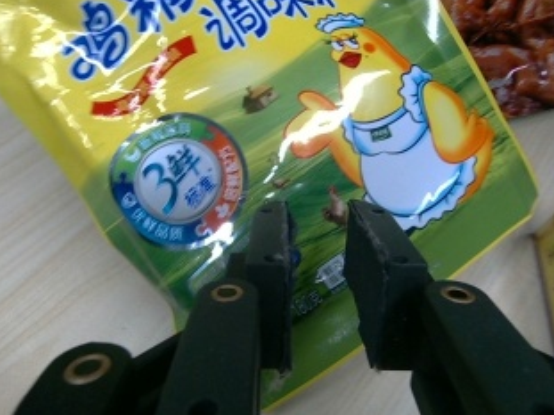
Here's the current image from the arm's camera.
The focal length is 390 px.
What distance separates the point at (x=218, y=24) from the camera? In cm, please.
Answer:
about 12.7 centimeters
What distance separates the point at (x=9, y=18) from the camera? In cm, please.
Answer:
about 10.4 centimeters
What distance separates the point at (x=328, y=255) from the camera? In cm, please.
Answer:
about 11.6 centimeters
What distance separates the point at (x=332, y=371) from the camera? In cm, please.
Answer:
about 13.9 centimeters
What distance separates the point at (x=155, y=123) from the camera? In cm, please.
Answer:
about 12.3 centimeters
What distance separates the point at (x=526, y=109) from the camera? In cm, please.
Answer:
about 18.2 centimeters
